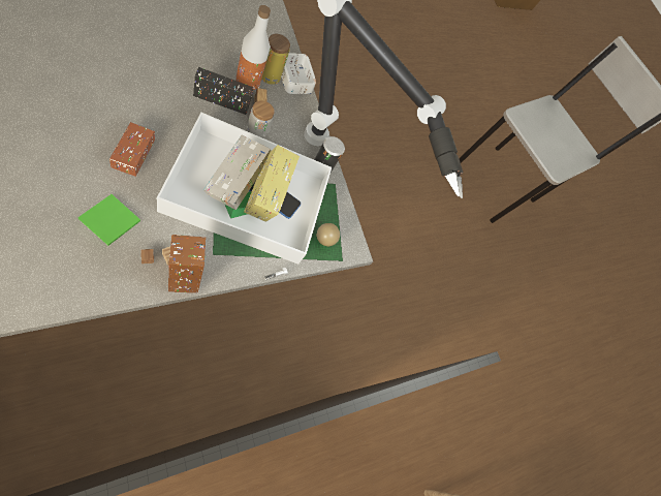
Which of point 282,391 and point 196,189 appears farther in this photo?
point 282,391

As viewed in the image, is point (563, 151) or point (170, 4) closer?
point (170, 4)

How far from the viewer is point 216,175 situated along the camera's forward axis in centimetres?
115.5

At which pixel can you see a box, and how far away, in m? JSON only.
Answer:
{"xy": [132, 149], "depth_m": 1.151}

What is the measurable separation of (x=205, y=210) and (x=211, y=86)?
0.379 m

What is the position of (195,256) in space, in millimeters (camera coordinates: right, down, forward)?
(-288, 19, 936)

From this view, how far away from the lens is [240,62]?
4.228ft

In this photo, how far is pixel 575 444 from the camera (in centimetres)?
206.8

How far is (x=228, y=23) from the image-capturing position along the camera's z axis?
1.489m

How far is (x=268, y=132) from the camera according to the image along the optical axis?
4.437 ft

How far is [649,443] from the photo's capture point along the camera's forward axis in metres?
2.214

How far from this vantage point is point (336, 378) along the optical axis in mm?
1807

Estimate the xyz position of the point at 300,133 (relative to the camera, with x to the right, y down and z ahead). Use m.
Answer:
(-0.098, -0.367, 1.409)

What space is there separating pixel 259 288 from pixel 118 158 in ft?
2.822

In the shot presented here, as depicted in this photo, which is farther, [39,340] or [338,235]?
[39,340]

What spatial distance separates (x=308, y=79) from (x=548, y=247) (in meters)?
1.772

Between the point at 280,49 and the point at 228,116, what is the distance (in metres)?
0.254

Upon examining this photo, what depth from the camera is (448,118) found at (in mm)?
2658

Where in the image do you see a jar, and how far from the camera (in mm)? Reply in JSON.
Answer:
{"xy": [260, 119], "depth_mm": 1273}
